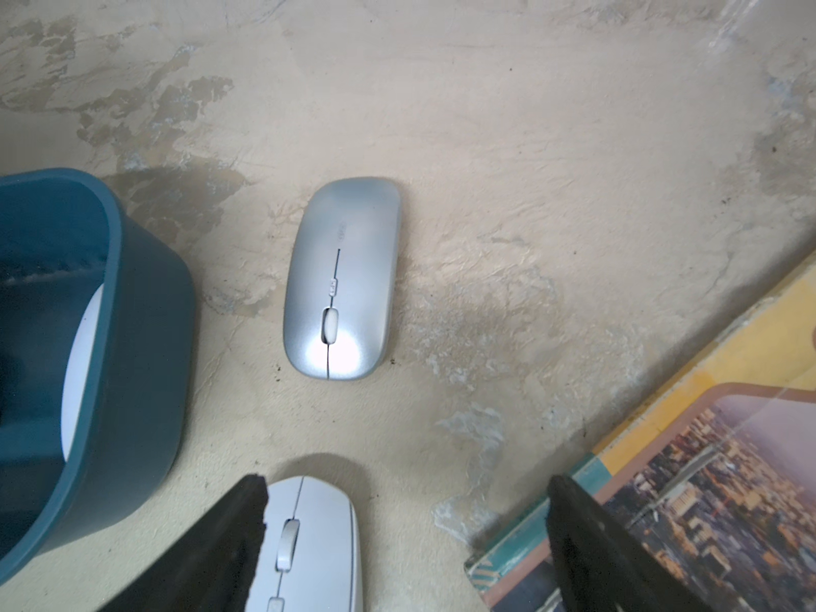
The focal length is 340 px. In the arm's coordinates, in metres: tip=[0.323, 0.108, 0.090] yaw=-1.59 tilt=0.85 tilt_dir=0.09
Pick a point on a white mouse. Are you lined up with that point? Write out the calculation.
White mouse: at (308, 568)
Going straight down, the gripper lands at: (428, 479)
Offset right in the image ≈ -0.047 m
Offset up in the image ≈ -0.030 m
Image right, in the arm's axes = (cos(yaw), sin(yaw)) = (cos(-1.59), sin(-1.59)) = (-0.019, -1.000)
Image up, in the arm's axes = (-sin(yaw), cos(yaw)) = (1.000, -0.019)
Move = offset right · image right + offset up · image up = -0.047 · (-0.019, -1.000) + (-0.030) · (1.000, -0.019) = (-0.029, 0.048) m
New position = tip + move = (0.323, 0.108) + (-0.029, 0.048) = (0.294, 0.156) m
Length of the move = √((-0.029)² + 0.048²) = 0.056 m
Lined up (within 0.02 m)? 0.056 ≥ 0.02, so no
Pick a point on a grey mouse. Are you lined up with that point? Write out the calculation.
Grey mouse: at (346, 247)
Going straight down, the gripper lands at: (428, 479)
Offset right in the image ≈ -0.039 m
Offset up in the image ≈ 0.103 m
Image right, in the arm's axes = (cos(yaw), sin(yaw)) = (cos(-1.59), sin(-1.59)) = (-0.019, -1.000)
Image up, in the arm's axes = (-sin(yaw), cos(yaw)) = (1.000, -0.019)
Move = offset right · image right + offset up · image up = -0.039 · (-0.019, -1.000) + 0.103 · (1.000, -0.019) = (0.104, 0.037) m
New position = tip + move = (0.323, 0.108) + (0.104, 0.037) = (0.427, 0.145) m
Length of the move = √(0.104² + 0.037²) = 0.110 m
Lined up (within 0.02 m)? 0.110 ≥ 0.02, so no
